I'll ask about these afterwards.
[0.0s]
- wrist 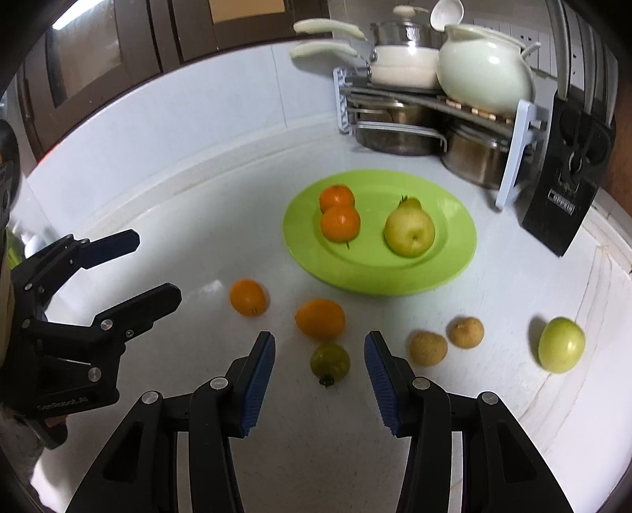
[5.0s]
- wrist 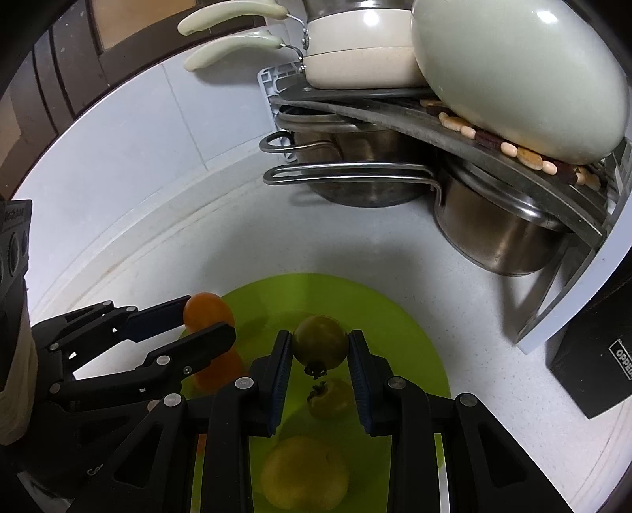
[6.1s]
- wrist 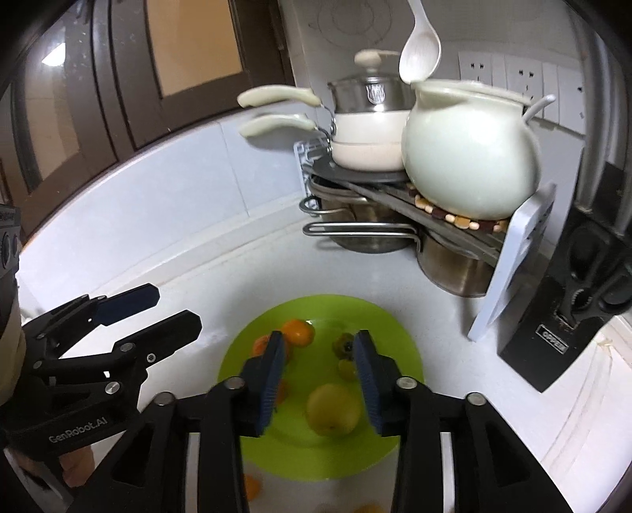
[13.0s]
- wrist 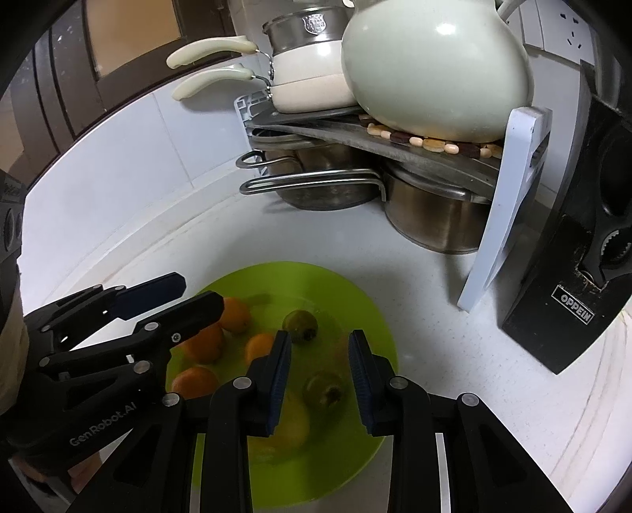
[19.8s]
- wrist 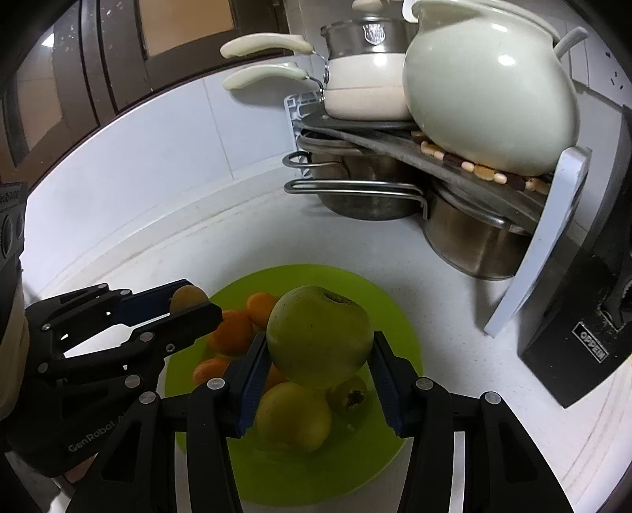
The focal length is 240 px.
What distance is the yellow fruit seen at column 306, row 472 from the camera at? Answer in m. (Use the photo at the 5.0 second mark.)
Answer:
0.09 metres.
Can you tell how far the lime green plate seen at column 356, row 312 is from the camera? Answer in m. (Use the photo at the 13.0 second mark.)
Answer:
0.20 metres.
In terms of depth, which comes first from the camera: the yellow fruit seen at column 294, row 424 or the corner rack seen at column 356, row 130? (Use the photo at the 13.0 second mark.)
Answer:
The yellow fruit.
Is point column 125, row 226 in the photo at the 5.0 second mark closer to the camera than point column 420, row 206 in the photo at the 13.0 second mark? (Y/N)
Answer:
N.
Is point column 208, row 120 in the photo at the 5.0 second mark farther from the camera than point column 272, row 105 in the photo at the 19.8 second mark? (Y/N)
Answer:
N.
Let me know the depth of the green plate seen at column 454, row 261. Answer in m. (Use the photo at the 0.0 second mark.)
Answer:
0.21 metres.
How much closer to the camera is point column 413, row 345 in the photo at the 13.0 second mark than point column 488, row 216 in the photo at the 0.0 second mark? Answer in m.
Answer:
0.09 metres.
